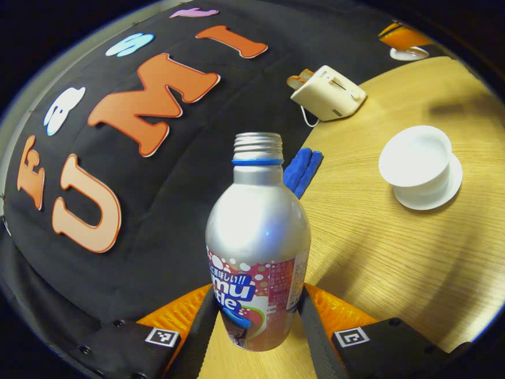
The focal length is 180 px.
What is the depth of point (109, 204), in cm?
39.1
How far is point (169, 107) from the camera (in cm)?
39.8
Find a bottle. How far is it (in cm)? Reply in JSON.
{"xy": [257, 229], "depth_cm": 8.2}
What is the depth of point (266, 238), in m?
0.08
